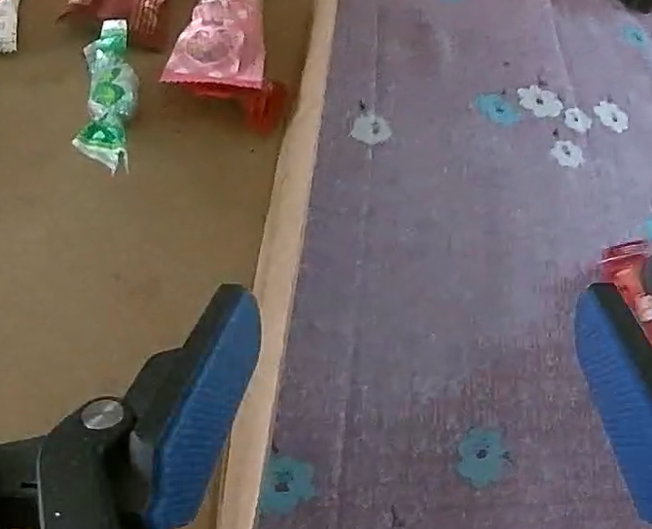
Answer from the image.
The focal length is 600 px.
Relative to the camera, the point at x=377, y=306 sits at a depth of 22.0 centimeters.
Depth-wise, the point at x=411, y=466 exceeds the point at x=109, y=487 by 11.8 centimeters.
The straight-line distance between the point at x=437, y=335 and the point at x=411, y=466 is 5.1 centimeters.
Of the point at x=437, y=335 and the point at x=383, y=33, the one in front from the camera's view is the point at x=437, y=335.
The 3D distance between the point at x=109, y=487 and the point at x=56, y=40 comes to 21.8 centimeters.
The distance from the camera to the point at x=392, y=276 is 22.8 centimeters.
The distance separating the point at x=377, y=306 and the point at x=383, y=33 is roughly 15.1 centimeters.
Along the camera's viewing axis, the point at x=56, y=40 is 23.2 centimeters out.
